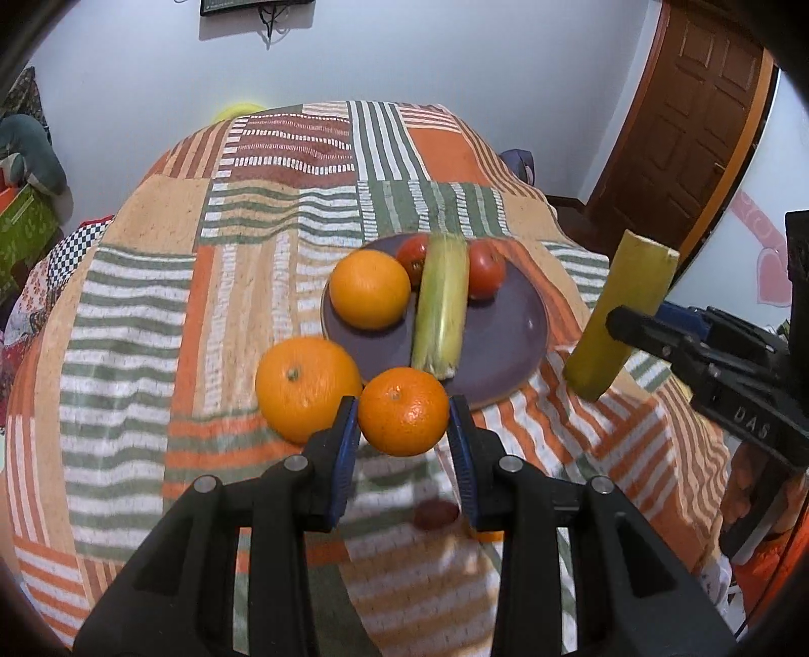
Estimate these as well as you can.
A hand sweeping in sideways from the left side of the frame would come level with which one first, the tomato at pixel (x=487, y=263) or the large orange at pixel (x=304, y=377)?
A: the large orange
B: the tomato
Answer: A
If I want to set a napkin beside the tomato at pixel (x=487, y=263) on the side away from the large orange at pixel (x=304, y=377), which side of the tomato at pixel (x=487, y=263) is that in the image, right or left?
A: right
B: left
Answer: A
